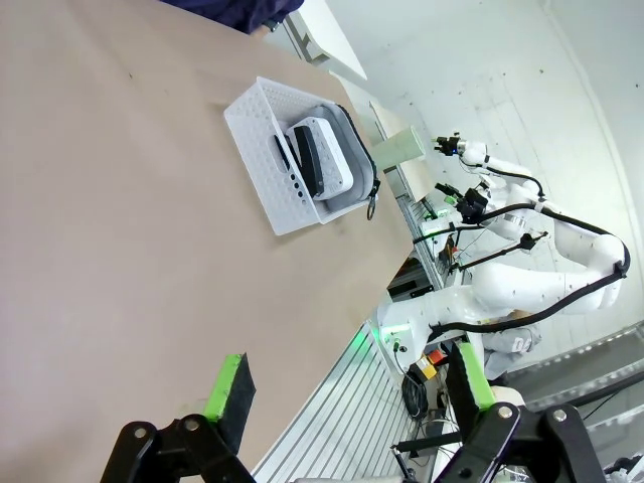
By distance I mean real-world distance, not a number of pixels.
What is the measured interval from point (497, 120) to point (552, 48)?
38.23 inches

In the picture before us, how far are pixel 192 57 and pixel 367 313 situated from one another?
20.38 inches

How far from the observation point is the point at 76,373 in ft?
0.682

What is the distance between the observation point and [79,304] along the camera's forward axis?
9.06 inches

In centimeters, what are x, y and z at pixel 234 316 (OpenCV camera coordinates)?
(-9.2, 7.3, 37.3)

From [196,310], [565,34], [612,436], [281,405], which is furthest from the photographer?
[565,34]

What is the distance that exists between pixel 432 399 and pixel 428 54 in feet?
10.455

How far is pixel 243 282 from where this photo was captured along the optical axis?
1.324 feet

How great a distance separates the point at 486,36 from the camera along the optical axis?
9.361ft

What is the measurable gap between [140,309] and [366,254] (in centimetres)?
53.1

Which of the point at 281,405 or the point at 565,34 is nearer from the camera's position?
the point at 281,405

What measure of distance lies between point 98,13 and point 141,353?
38.8 cm

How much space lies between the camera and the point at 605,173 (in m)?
2.722

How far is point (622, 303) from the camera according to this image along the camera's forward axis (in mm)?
2868

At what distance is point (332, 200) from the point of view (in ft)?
2.147

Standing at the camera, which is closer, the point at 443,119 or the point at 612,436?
the point at 612,436

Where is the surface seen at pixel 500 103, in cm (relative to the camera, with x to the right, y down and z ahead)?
(170.6, -137.6, 301.8)

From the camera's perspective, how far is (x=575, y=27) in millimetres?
2410

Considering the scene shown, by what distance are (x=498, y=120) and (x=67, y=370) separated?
3666 millimetres

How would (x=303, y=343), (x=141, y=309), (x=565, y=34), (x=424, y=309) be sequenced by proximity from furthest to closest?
(x=565, y=34), (x=424, y=309), (x=303, y=343), (x=141, y=309)

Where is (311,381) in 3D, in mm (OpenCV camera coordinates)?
(-14, 171, 442)

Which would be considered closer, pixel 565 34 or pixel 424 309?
pixel 424 309

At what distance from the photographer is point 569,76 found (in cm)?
263.8
